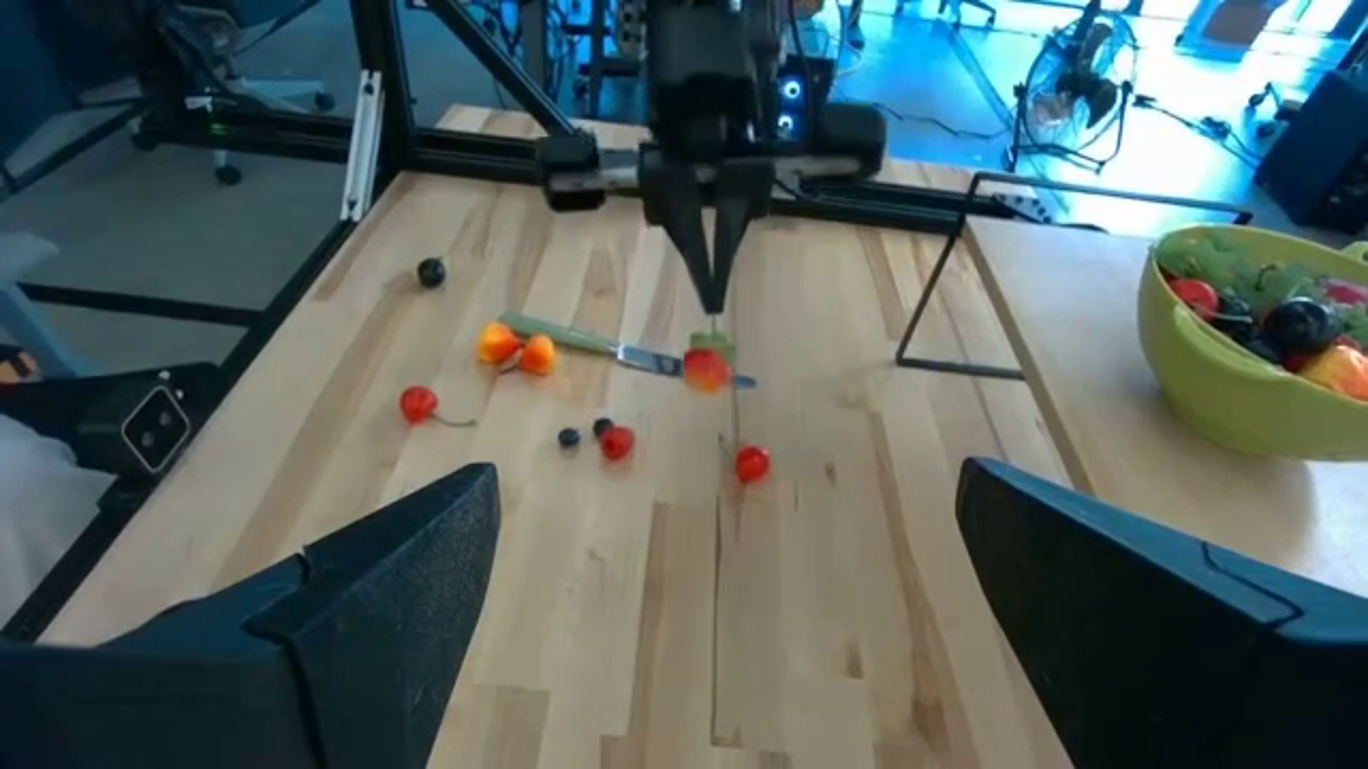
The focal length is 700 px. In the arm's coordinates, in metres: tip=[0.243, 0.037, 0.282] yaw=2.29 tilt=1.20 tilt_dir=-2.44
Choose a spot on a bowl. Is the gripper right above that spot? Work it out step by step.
Bowl: pixel (1266, 413)
Spot straight below the gripper: below the picture
Error right in the picture ≈ 0.252 m
Error up in the picture ≈ 0.146 m
Picture right, in the arm's axes = (cos(yaw), sin(yaw)) = (cos(2.29), sin(2.29)) = (-0.659, 0.752)
Picture up, in the arm's axes = (-sin(yaw), cos(yaw)) = (-0.752, -0.659)
Move = error right · picture right + error up · picture up = 0.252 · (-0.659, 0.752) + 0.146 · (-0.752, -0.659) = (-0.276, 0.093) m
Target = tip + move = (0.243, 0.037) + (-0.276, 0.093) = (-0.033, 0.130) m
Length of the move = √((-0.276)² + 0.093²) = 0.291 m
Lined up (within 0.02 m)? 0.291 ≥ 0.02, so no
